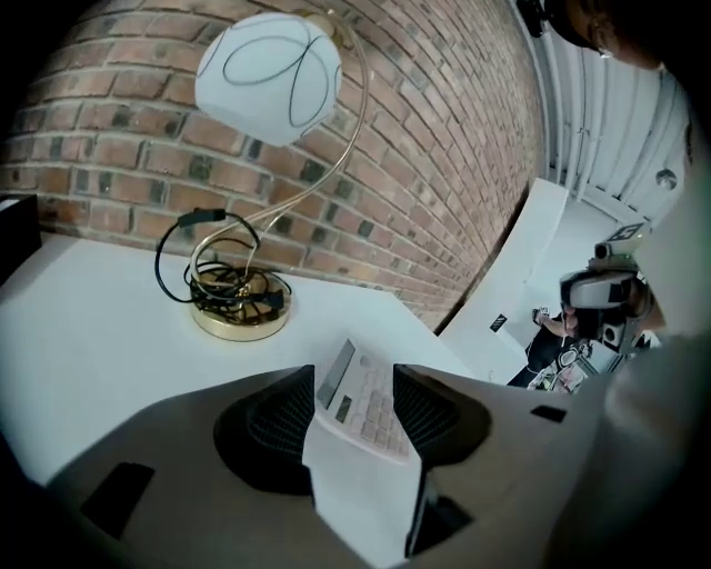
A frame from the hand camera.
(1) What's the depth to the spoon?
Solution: There isn't a spoon in this view.
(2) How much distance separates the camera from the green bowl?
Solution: I don't see a green bowl.
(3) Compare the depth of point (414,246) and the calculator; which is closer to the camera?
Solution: The calculator.
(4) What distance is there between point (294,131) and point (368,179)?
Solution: 26.9cm.
